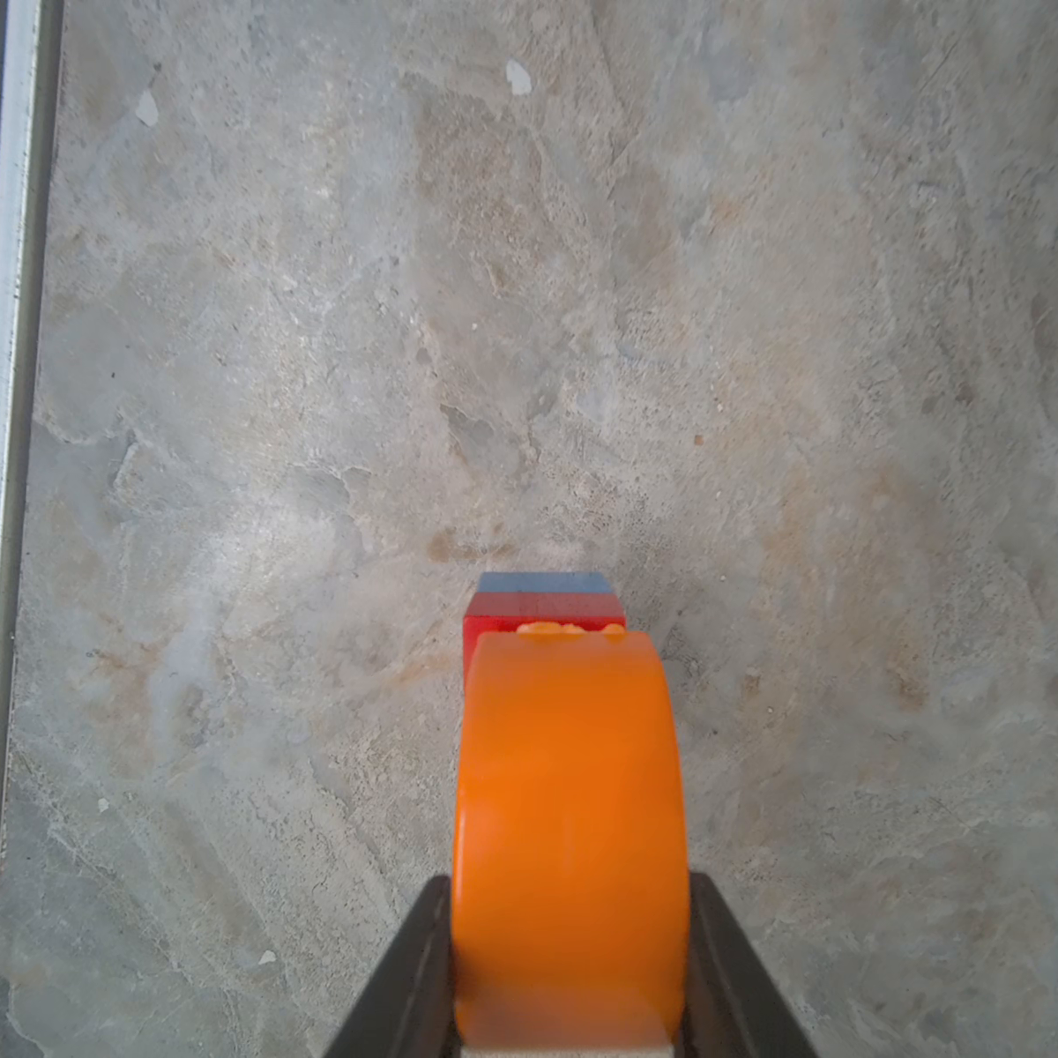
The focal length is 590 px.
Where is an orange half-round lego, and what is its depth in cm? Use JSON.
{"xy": [569, 905], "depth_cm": 7.7}
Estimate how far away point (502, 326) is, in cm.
20.1
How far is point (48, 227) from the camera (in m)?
0.186
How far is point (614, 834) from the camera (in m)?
0.079
